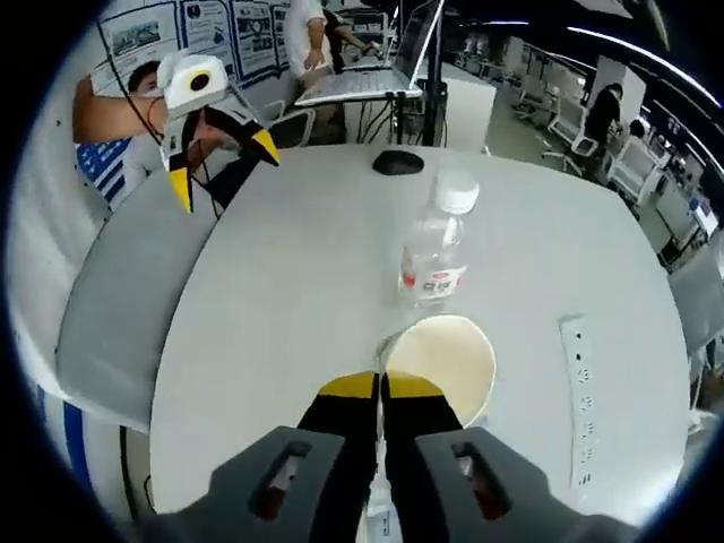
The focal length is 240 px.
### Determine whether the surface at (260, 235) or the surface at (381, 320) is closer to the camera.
The surface at (381, 320) is closer to the camera.

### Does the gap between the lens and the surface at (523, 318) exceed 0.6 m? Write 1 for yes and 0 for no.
0

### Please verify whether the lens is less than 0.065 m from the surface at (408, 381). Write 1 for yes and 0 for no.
0

